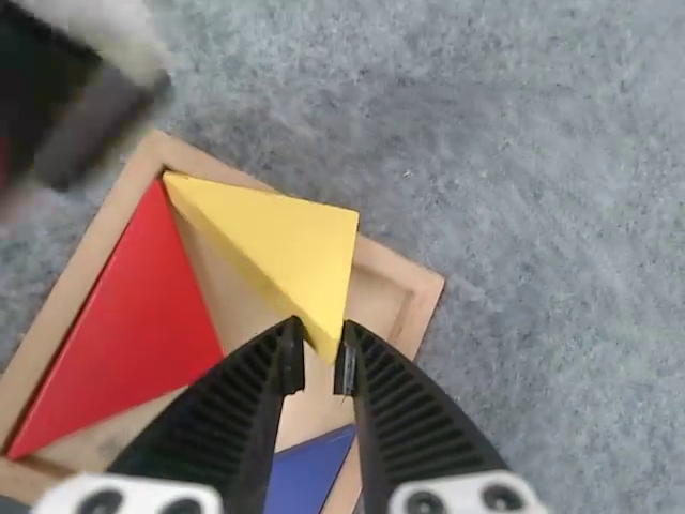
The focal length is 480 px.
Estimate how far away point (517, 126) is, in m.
0.211
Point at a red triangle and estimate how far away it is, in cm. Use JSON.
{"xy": [128, 311], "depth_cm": 15.6}
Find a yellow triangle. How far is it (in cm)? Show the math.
Position in the image: (278, 241)
Opposite edges: (242, 275), (315, 202)
Size in pixels = sqrt((315 - 242)**2 + (275 - 202)**2) = 103 px
Physical size ~ 3.3 cm
Depth = focal length * physical size / size in pixels = 480 * 3.3 / 103 = 15.4 cm
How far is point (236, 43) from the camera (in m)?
0.181
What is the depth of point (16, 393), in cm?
14.9
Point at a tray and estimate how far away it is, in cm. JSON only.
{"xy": [412, 295], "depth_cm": 18.5}
